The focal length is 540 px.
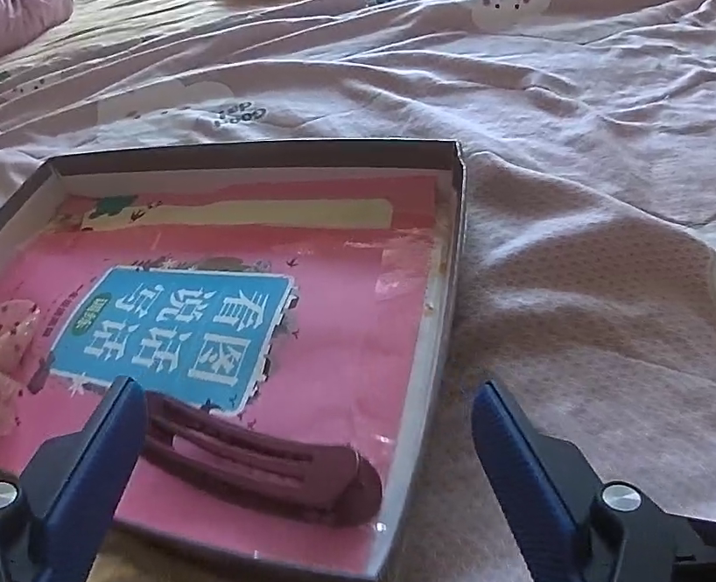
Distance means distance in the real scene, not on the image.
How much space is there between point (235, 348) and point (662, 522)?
0.206 m

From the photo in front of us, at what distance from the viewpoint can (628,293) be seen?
0.225 m

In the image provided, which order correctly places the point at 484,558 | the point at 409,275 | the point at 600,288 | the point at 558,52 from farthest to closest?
the point at 558,52 > the point at 409,275 > the point at 600,288 > the point at 484,558

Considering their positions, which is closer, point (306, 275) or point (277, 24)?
point (306, 275)

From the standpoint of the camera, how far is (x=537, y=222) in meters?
0.262

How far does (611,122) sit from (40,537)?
0.368 meters

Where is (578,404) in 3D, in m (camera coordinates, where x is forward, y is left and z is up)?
(0.200, -0.088, -0.046)

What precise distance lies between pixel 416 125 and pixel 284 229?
12.2cm

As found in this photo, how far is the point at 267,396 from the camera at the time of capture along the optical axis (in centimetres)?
22.7

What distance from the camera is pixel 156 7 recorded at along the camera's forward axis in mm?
830

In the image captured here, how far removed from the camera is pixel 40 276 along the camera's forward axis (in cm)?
30.5

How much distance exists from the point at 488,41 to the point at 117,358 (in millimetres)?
415

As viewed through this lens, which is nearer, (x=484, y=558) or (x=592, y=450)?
(x=484, y=558)

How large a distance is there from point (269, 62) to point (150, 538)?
1.349 feet

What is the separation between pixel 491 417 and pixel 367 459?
0.105 metres

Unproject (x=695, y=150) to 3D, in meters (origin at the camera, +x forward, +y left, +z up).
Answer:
(0.294, -0.224, 0.087)

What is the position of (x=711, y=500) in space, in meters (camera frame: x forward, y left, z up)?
(0.154, -0.129, -0.078)

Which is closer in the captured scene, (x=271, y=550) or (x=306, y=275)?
(x=271, y=550)

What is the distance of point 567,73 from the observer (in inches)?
15.19

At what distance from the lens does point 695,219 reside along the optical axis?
25.2cm

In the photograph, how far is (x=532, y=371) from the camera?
0.215 metres

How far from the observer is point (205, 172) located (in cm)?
33.3

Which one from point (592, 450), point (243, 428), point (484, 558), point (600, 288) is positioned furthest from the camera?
point (600, 288)
